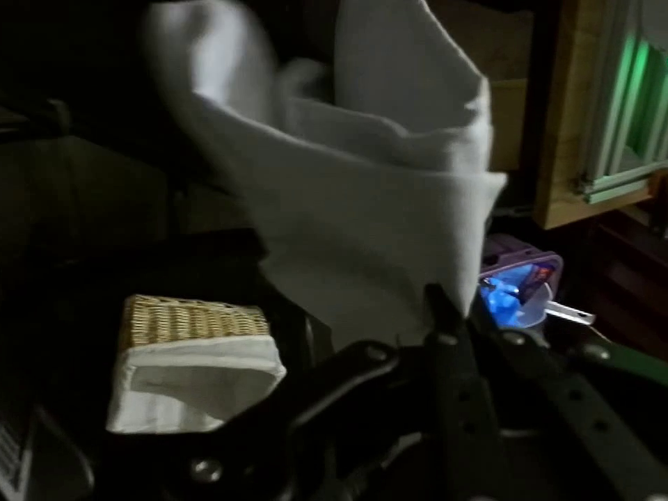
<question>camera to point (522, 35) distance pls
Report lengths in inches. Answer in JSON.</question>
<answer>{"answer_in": 27.1}</answer>
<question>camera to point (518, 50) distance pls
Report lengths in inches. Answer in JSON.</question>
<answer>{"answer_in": 27.8}</answer>
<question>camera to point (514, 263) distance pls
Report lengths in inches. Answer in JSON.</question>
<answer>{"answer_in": 59.4}</answer>
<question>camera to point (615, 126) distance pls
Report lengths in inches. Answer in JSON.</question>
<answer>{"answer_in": 25.8}</answer>
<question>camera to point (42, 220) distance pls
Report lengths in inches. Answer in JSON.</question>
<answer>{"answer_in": 43.3}</answer>
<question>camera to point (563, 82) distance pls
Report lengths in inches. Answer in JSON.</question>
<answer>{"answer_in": 24.5}</answer>
